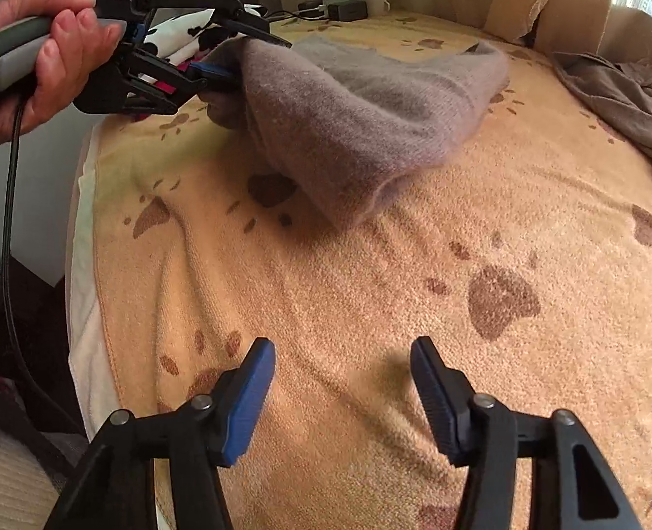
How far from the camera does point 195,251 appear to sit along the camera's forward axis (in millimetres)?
172

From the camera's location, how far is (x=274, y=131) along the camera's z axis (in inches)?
5.67

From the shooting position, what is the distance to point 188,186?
20.9 cm

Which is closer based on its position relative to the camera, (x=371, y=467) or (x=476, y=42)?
(x=371, y=467)

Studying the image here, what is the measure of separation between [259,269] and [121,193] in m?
0.200

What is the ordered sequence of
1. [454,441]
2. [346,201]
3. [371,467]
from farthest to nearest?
[346,201]
[371,467]
[454,441]

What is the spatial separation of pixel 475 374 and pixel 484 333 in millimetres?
19

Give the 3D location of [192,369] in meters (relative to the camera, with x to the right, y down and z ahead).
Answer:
(-0.068, 0.052, 0.133)

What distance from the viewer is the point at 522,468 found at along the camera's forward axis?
3.20 inches

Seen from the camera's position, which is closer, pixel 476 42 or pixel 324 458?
pixel 324 458

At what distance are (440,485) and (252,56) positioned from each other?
9.37 inches

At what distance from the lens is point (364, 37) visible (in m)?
0.342

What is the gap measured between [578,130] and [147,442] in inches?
13.81

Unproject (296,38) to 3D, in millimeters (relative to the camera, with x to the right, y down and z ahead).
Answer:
(-55, -380, 393)

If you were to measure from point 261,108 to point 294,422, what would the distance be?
0.156 metres

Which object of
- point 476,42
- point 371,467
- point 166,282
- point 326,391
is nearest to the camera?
point 371,467

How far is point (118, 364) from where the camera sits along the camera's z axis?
14.2cm

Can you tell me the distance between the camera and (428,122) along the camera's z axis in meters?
0.134

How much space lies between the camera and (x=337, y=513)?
0.088 metres

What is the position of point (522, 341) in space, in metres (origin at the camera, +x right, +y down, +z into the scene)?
(0.089, 0.035, 0.110)

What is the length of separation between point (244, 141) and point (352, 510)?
0.257 meters

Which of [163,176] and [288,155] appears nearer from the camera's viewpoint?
[288,155]

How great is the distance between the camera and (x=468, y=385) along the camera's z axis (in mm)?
79
